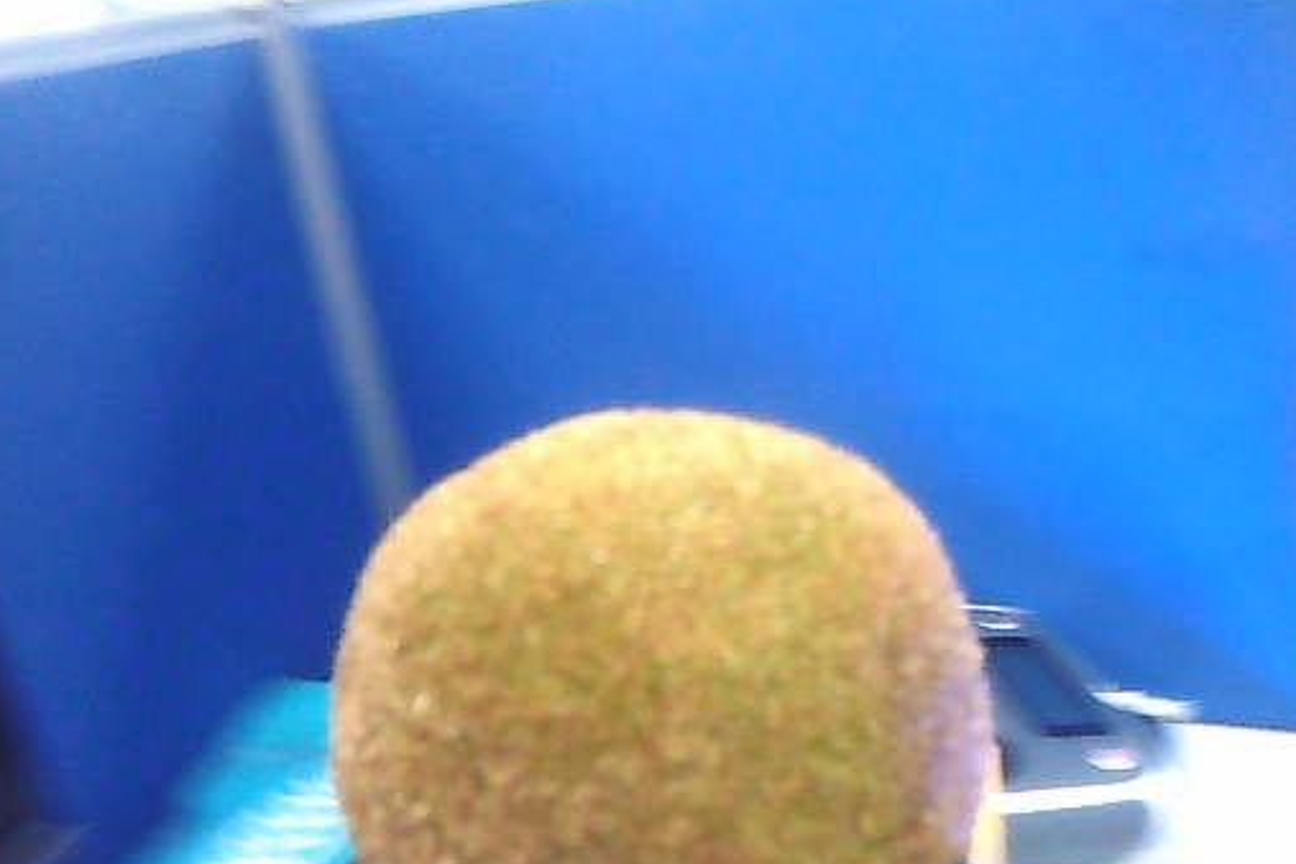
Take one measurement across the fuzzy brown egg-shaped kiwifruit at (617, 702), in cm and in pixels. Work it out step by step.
Physical size: about 4.8 cm
Endpoints: (336, 702), (987, 702)
Apparent size = 987 - 336 = 651 px
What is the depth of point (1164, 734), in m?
0.599
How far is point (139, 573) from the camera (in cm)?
59.5
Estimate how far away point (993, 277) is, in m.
0.593
